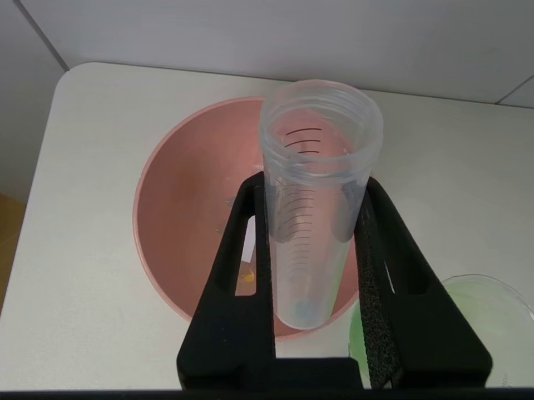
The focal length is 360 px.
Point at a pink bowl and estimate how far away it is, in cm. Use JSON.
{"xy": [205, 157], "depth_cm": 25.4}
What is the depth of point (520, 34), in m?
0.255
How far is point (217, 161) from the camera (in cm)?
26.3
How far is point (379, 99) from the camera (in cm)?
33.4
